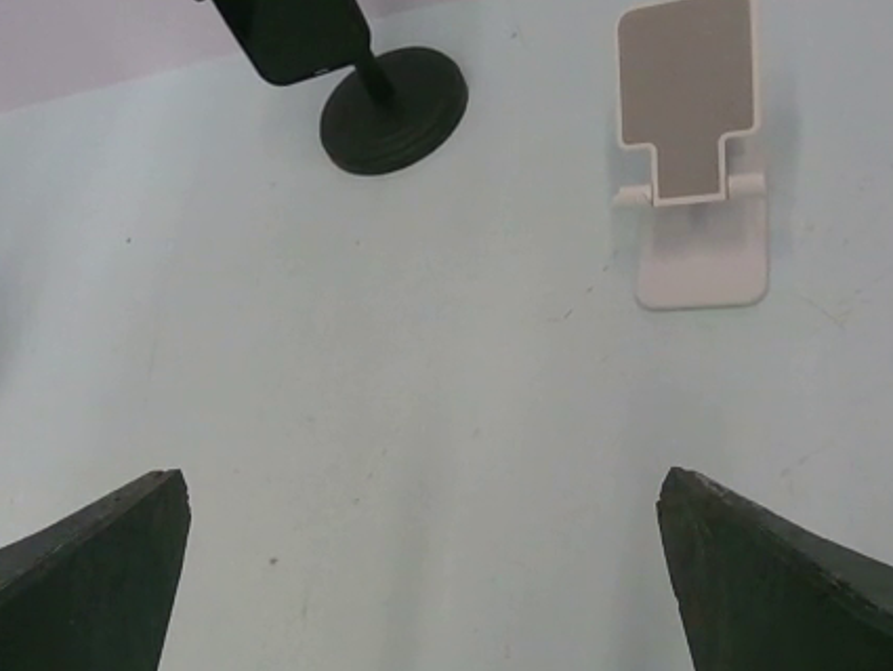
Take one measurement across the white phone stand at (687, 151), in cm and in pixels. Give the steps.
Physical size ≈ 15.0 cm
Opposite edges: (678, 0), (697, 308)
Apparent size = √((697 - 678)² + (308 - 0)²) = 309 px
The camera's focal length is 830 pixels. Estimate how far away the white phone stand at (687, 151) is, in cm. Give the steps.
Depth = focal length × physical size / apparent size = 830 × 15.0 / 309 = 40.3 cm
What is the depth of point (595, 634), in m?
0.374
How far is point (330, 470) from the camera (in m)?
0.472
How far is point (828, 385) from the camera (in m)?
0.388
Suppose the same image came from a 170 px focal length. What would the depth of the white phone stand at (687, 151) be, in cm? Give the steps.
Depth = focal length × physical size / apparent size = 170 × 15.0 / 309 = 8.3 cm
